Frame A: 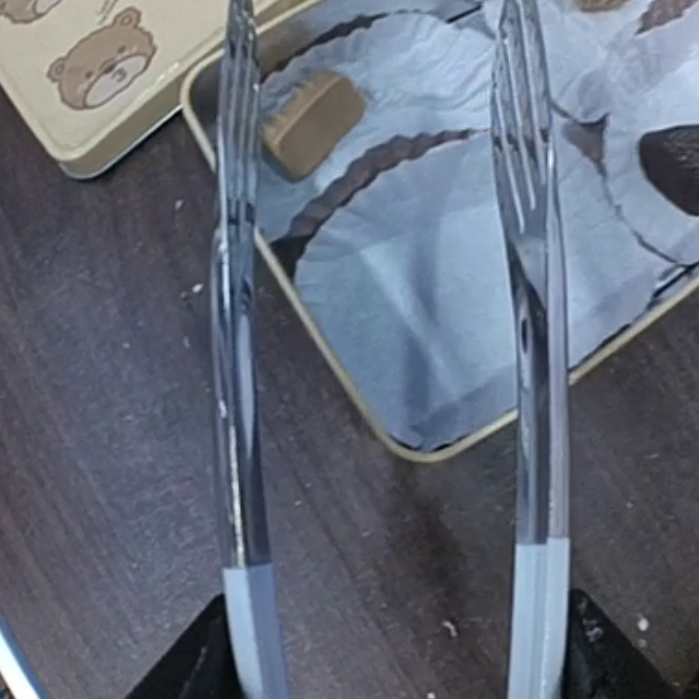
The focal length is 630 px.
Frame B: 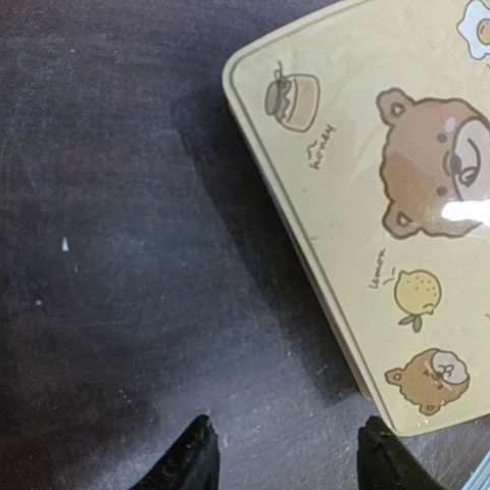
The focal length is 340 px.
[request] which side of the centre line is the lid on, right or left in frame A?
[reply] left
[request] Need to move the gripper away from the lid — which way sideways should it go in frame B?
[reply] left
